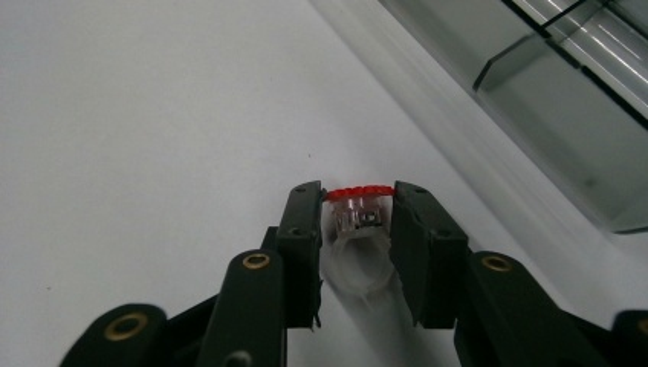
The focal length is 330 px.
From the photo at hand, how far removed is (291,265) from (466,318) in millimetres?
36

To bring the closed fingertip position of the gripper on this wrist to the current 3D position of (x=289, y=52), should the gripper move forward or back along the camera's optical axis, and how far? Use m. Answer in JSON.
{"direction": "forward", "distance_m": 0.023}

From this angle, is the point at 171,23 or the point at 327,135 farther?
the point at 171,23

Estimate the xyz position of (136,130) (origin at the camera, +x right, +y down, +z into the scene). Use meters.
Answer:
(-0.074, -0.021, 0.132)

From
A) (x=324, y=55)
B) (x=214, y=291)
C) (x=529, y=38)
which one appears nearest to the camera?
(x=529, y=38)

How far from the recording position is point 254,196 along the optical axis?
0.119 metres

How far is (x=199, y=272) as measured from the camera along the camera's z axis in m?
0.113

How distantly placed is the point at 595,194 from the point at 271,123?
108mm

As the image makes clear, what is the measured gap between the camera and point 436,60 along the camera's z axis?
0.127 meters

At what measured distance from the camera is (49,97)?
0.141 m

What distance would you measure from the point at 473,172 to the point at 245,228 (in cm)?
8.1

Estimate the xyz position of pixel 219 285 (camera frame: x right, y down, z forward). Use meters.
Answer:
(-0.035, 0.034, 0.111)

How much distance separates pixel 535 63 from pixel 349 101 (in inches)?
2.41

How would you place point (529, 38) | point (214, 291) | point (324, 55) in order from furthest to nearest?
1. point (324, 55)
2. point (214, 291)
3. point (529, 38)

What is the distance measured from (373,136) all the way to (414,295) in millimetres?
63

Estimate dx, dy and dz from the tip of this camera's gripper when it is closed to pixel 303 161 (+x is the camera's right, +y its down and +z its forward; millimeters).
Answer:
(-16, -14, 9)

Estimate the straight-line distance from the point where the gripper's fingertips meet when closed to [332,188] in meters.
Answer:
0.009

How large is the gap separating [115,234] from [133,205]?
0.012 m

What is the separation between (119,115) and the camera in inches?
5.30

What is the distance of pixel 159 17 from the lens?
0.147 metres

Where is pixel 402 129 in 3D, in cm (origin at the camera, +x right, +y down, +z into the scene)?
(2.9, -2.0, 12.1)

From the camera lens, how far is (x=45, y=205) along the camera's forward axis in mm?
126

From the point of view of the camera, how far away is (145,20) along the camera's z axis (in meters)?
0.148

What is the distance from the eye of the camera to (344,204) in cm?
9.3

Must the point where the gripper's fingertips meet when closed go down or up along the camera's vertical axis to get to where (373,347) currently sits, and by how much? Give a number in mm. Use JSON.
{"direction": "down", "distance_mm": 44}

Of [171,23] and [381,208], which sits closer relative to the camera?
[381,208]

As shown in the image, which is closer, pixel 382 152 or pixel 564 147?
pixel 564 147
